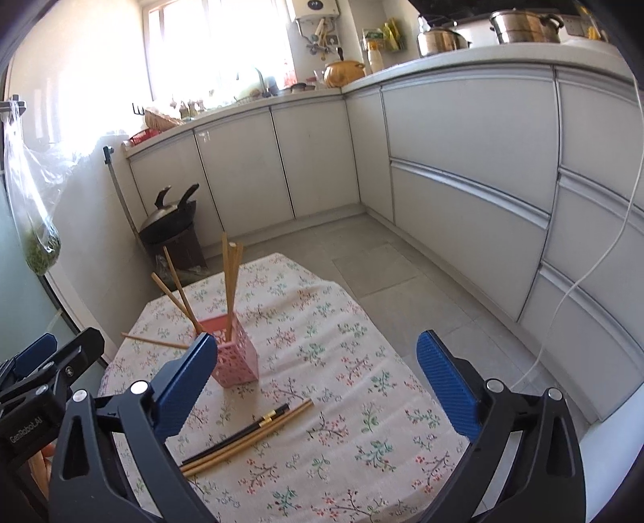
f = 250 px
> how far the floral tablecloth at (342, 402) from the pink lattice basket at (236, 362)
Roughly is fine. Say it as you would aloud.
seven inches
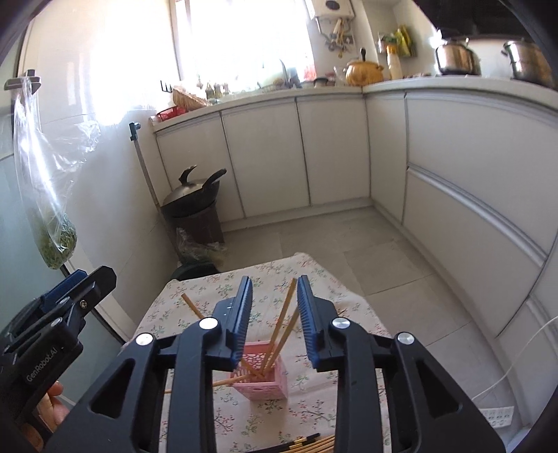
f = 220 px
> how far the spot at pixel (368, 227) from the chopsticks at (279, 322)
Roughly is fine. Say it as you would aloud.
forty inches
